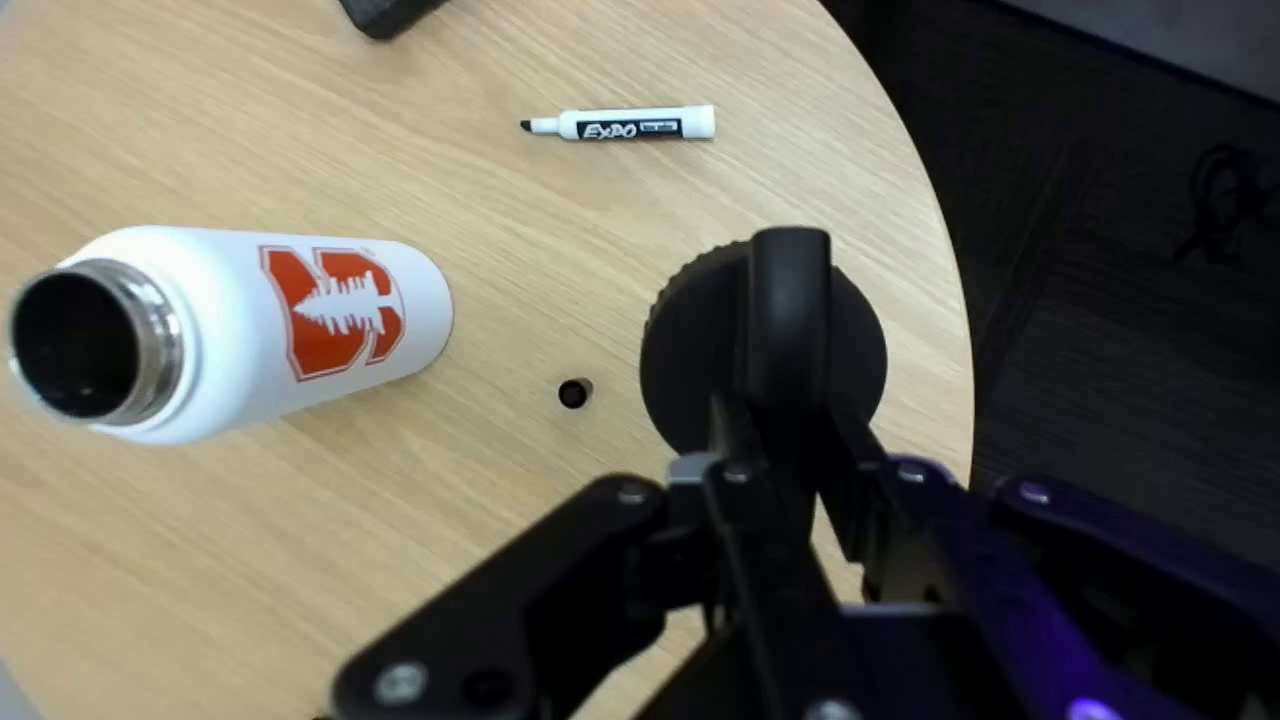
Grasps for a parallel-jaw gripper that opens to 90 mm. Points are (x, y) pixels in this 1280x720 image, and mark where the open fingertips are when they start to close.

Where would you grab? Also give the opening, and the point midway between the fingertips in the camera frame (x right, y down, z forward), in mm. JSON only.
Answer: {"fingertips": [[617, 157], [618, 96]], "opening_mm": 36, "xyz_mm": [-17, -143, 443]}

